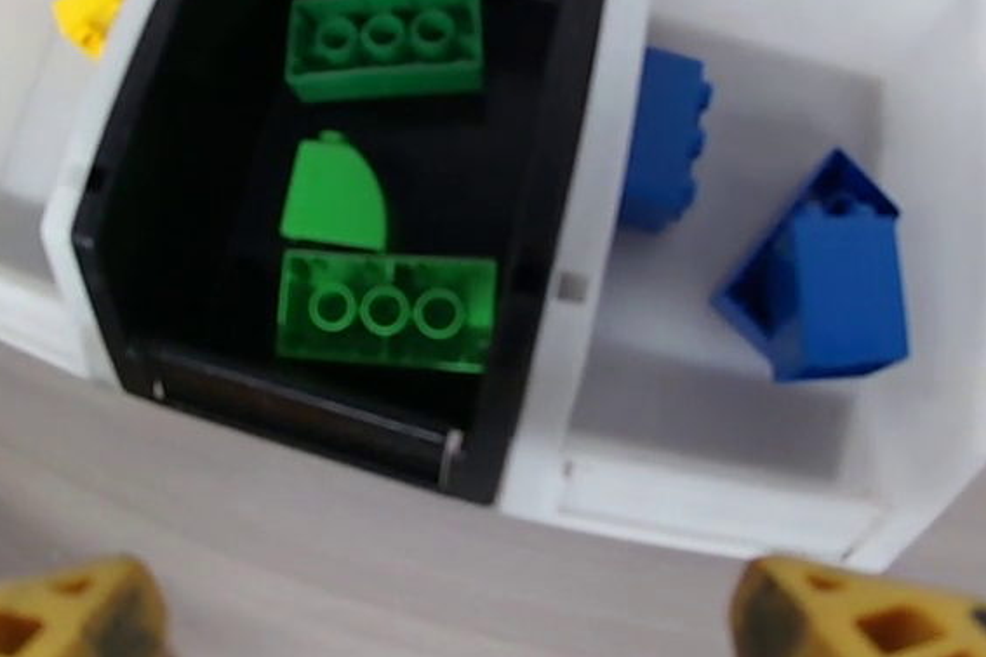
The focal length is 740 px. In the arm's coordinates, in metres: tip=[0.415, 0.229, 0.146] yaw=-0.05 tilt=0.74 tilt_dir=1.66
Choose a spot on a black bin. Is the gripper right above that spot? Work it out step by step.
Black bin: at (287, 400)
Where the gripper would land: (515, 520)
Offset right in the picture ~ -0.059 m
Offset up in the picture ~ 0.033 m
Picture right, in the arm's axes = (cos(yaw), sin(yaw)) = (cos(-0.05), sin(-0.05)) = (0.999, -0.050)
Picture up, in the arm's axes = (-sin(yaw), cos(yaw)) = (0.050, 0.999)
Move = offset right * picture right + offset up * picture up = -0.059 * (0.999, -0.050) + 0.033 * (0.050, 0.999) = (-0.057, 0.036) m
New position = tip + move = (0.415, 0.229) + (-0.057, 0.036) = (0.358, 0.265) m
Distance to move = sqrt((-0.057)**2 + 0.036**2) = 0.067 m
Lined up (within 0.02 m)? 0.067 >= 0.02, so no
